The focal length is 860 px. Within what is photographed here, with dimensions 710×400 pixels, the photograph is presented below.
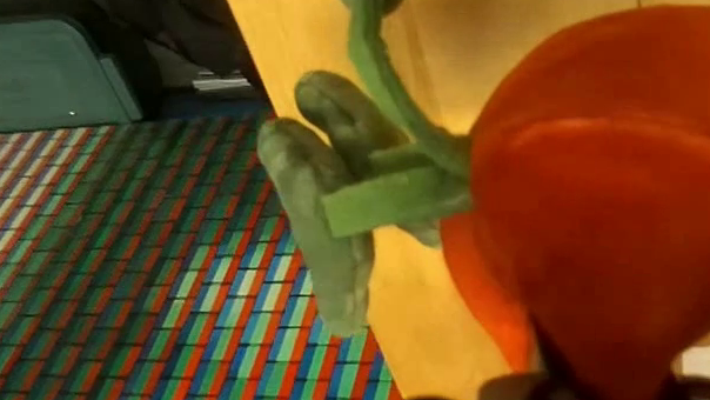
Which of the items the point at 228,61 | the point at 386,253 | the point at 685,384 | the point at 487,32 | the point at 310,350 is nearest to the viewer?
the point at 685,384

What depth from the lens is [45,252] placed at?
3.985 feet

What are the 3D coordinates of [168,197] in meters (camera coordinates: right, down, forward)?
(-0.254, -0.003, 1.213)

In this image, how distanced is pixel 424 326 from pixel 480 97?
0.464 feet

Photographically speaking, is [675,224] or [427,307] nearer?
[675,224]

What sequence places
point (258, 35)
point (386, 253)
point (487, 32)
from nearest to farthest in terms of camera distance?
point (487, 32) → point (258, 35) → point (386, 253)

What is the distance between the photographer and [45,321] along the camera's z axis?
43.40 inches

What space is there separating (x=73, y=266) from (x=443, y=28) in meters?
0.961

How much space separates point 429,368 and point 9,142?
121.7 cm

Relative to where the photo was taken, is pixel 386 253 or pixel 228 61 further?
pixel 228 61

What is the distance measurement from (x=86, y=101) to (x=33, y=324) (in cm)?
43.6

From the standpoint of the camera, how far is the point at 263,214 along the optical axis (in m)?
1.114

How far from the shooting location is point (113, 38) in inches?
53.99

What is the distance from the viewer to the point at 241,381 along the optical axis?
3.010 feet

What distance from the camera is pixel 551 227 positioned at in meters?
0.144

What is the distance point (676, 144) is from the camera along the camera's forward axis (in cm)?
13.5

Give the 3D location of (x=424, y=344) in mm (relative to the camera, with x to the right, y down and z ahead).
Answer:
(35, 72, 429)

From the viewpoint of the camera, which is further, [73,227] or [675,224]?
[73,227]

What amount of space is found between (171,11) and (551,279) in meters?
1.262

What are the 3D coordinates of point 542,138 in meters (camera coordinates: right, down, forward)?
(0.032, -0.010, 0.143)

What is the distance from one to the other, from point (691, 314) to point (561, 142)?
0.117 feet

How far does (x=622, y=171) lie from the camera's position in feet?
0.452

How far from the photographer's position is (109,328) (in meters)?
1.050
